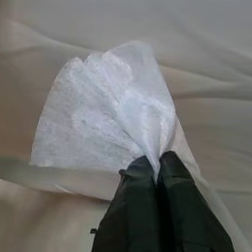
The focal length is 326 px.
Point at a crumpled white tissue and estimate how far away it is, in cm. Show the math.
Pixel: (103, 115)
Endpoints: (83, 60), (116, 173)
Apparent size = √((116 − 83)² + (173 − 60)²) = 118 px
Real size ≈ 4.4 cm
Distance = focal length × real size ÷ apparent size = 326 × 4.4 ÷ 118 = 12.2 cm
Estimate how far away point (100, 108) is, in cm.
11.7
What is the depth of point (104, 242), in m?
0.070
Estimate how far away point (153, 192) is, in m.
0.082
